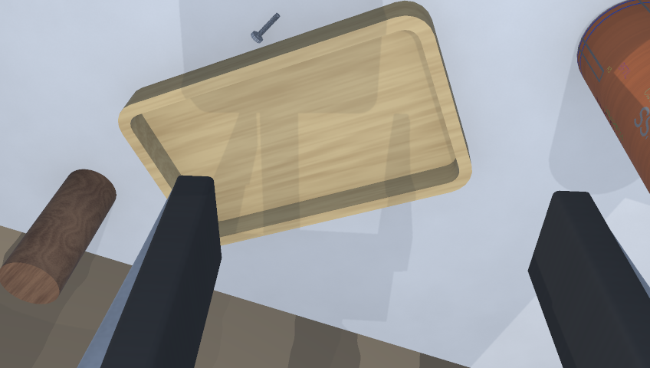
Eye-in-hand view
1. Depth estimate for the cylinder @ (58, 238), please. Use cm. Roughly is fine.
The camera is 34cm from the cylinder @ (58, 238).
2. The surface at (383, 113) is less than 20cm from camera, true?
no
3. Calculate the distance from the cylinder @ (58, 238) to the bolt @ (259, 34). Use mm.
170mm
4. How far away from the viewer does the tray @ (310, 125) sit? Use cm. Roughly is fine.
35cm, roughly.
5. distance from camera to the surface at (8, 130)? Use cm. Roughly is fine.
Its depth is about 38cm.
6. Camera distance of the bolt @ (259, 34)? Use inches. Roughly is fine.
12in.
